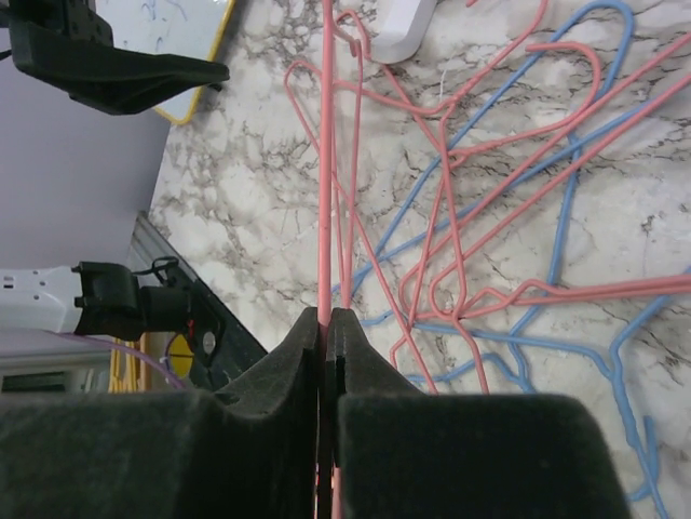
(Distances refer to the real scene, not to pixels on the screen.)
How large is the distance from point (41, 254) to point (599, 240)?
82.1 centimetres

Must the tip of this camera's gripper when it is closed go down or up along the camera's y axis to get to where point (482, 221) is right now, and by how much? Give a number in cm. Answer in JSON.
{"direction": "up", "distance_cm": 4.6}

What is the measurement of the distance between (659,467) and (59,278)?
21.90 inches

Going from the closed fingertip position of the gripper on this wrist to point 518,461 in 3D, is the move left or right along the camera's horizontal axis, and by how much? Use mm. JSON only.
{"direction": "right", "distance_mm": 19}

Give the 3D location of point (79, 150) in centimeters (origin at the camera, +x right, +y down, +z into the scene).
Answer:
(-43.6, -18.0, 68.5)

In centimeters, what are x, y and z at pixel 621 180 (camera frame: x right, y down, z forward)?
(15.4, -4.6, 23.7)

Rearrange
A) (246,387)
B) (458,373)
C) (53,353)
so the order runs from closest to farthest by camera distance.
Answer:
(246,387) → (458,373) → (53,353)

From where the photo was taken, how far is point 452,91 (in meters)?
0.321

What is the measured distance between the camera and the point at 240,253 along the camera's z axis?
0.522m

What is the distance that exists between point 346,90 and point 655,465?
1.205ft

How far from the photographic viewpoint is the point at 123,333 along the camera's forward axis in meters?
0.519

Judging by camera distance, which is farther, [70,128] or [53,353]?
[53,353]

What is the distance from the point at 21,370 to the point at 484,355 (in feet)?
2.622

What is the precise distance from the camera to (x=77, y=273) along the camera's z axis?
1.610 feet

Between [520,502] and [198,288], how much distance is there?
1.958ft

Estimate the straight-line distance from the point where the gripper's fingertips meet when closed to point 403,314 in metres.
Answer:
0.195

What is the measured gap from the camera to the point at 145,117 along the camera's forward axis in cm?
72.0

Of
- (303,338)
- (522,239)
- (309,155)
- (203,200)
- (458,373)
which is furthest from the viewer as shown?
(203,200)

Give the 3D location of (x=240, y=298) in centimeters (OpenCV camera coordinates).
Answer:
(-12.9, 4.5, 51.4)

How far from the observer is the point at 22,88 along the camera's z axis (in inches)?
23.92

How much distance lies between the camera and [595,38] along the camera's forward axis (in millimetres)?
252

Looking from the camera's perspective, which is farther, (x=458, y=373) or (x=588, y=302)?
(x=458, y=373)

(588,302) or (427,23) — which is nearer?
(588,302)

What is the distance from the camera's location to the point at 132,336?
0.530m

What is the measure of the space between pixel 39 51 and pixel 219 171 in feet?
1.227

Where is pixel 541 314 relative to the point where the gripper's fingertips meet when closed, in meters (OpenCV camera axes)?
(0.127, 0.014, 0.113)

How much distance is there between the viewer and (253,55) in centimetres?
53.9
